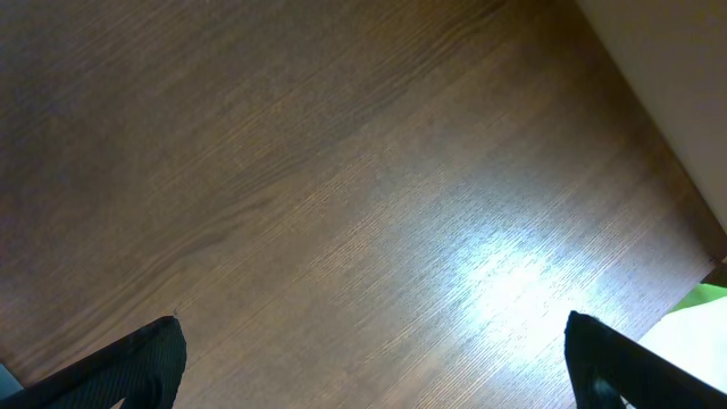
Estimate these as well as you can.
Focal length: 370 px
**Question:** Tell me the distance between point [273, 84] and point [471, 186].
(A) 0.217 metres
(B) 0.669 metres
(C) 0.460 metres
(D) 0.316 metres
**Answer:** A

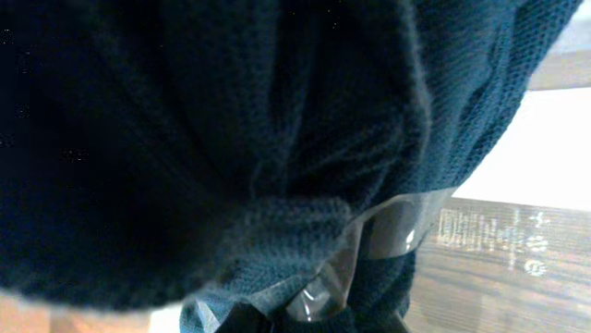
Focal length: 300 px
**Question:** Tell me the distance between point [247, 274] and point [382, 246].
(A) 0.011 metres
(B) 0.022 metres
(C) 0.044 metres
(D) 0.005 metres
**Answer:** C

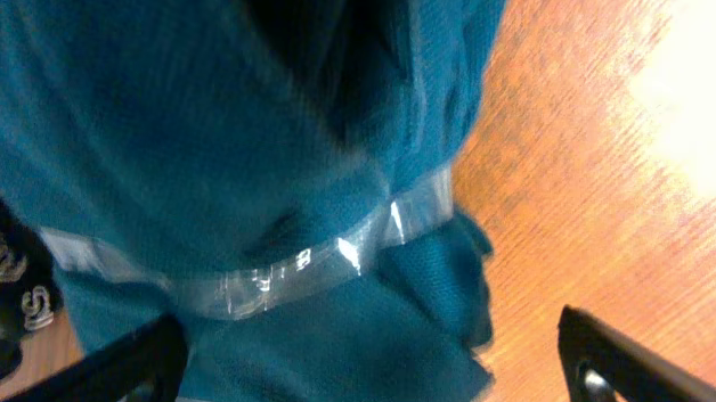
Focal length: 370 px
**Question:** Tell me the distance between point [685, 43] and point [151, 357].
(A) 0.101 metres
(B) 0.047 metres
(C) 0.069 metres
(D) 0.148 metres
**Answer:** D

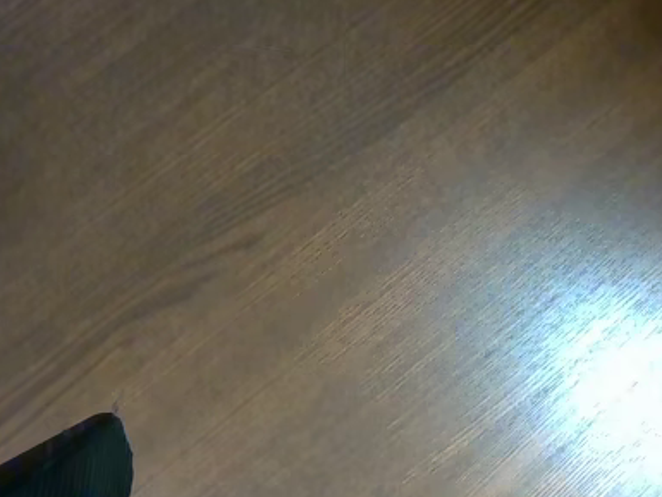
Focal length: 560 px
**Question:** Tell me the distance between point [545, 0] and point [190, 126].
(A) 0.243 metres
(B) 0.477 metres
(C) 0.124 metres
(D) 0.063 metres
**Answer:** A

